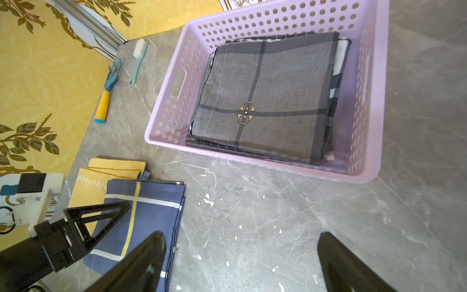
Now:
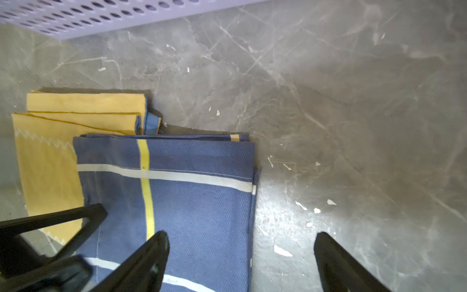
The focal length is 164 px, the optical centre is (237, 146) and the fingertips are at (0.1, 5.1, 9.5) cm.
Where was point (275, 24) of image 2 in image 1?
[324, 190]
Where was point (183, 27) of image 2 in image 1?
[265, 171]
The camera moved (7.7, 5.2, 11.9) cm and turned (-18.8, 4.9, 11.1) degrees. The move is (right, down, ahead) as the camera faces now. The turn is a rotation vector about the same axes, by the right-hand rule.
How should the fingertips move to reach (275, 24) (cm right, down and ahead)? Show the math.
Same point in image 1: (324, 190)
Lens distortion: small, but non-square pixels can throw off triangulation
Depth ≈ 14.1 cm
Right of the camera ≈ 3.3 cm
Down from the camera ≈ -9.8 cm
Offset = (right, down, depth) - fingertips = (3.3, -9.8, 14.1) - (0.1, 5.1, 9.5) = (3.2, -14.9, 4.6) cm
Between the fingers? no
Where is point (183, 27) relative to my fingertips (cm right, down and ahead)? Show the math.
Same point in image 1: (265, 171)
Lens distortion: small, but non-square pixels can throw off triangulation
Depth ≈ 16.8 cm
Right of the camera ≈ -5.5 cm
Down from the camera ≈ -11.4 cm
Offset = (right, down, depth) - fingertips = (-5.5, -11.4, 16.8) - (0.1, 5.1, 9.5) = (-5.6, -16.5, 7.3) cm
Between the fingers? no
